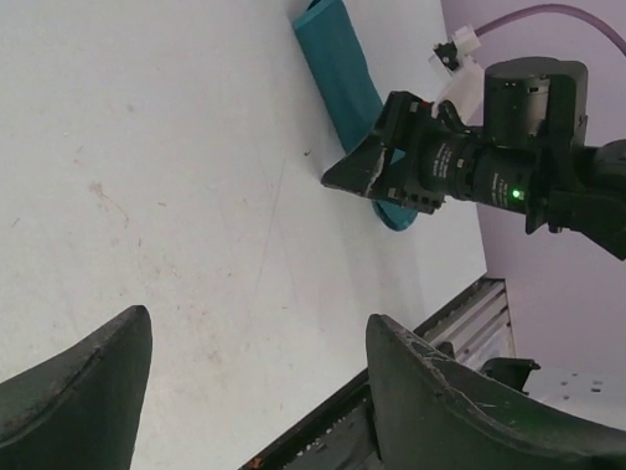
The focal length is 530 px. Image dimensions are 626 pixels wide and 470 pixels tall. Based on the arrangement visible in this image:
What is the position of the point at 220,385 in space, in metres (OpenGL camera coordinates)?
(-0.082, -0.131, -0.452)

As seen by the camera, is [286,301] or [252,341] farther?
[286,301]

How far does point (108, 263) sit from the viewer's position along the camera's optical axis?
38.0cm

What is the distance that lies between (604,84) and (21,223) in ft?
2.40

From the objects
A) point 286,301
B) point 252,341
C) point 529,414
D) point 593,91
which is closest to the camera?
point 529,414

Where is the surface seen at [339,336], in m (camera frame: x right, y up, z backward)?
(0.027, -0.111, -0.580)

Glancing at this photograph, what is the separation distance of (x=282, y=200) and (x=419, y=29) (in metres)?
0.38

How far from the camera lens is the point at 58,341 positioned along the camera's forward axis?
13.67 inches

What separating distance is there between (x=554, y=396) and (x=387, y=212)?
0.25 meters

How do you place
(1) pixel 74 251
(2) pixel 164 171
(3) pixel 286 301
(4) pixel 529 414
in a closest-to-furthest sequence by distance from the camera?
(4) pixel 529 414 < (1) pixel 74 251 < (2) pixel 164 171 < (3) pixel 286 301

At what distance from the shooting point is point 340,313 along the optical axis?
0.58m

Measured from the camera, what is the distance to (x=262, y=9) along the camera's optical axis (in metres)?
0.52

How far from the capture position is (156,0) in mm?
428

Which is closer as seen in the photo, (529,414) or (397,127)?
(529,414)

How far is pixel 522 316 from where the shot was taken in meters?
0.91

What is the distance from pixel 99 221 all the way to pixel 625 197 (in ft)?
1.23

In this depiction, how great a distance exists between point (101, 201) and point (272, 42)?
0.25 m

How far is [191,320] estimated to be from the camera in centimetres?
43.4

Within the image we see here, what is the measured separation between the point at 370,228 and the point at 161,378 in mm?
315

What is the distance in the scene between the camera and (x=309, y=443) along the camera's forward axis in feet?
1.75

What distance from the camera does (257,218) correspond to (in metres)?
0.50

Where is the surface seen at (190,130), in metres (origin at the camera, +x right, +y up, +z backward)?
(-0.104, 0.087, -0.445)

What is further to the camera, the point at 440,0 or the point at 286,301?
the point at 440,0
